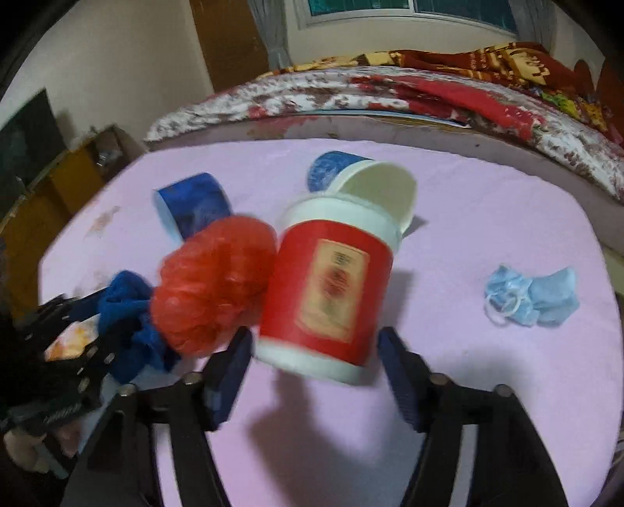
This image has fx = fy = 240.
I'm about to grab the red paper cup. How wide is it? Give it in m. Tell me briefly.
0.053 m, roughly.

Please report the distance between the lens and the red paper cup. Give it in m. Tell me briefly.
Approximately 0.099 m.

